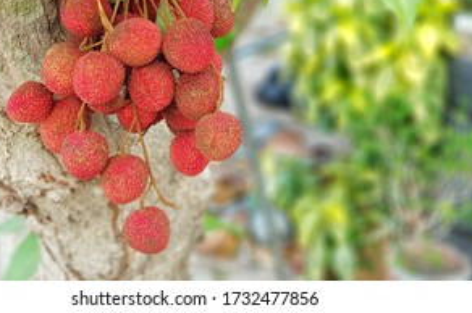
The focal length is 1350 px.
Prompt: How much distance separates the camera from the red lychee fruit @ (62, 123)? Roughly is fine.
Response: 86cm

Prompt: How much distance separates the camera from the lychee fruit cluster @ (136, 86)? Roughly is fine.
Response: 83cm

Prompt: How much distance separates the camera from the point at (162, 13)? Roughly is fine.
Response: 84cm

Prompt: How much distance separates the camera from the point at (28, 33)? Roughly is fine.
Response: 91cm

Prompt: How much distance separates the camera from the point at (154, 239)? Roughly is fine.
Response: 86cm

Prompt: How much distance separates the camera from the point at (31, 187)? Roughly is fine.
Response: 98cm

